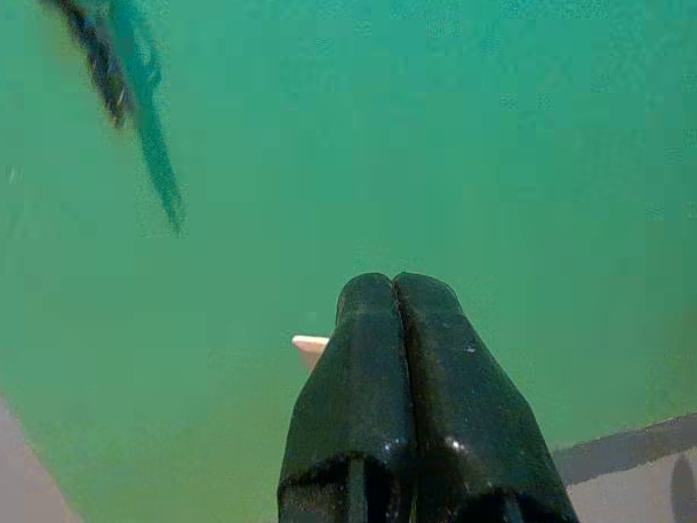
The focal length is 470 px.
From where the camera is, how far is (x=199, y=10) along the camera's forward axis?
145 millimetres

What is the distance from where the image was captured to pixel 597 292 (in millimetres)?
216

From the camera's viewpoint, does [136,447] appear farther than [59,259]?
Yes

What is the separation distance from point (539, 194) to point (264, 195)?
11.1cm

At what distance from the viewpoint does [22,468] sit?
220 millimetres

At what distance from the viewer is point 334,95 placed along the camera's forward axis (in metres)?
0.161

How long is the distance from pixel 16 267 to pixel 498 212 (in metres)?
0.186

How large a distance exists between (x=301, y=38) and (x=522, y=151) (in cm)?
9.3

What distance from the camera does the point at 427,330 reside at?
7.1cm

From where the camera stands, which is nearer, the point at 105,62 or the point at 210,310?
the point at 105,62

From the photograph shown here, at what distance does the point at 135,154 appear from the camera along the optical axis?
0.160 metres

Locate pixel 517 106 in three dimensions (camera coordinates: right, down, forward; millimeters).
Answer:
(63, -58, 172)

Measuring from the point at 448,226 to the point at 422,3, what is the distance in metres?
0.082

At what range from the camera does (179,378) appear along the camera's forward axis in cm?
20.4

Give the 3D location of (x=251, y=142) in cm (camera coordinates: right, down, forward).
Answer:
(-3.4, -4.2, 16.4)

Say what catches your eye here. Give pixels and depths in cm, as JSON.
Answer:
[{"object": "keys", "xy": [101, 55], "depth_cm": 14.6}]

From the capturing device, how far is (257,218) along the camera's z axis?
0.177 m
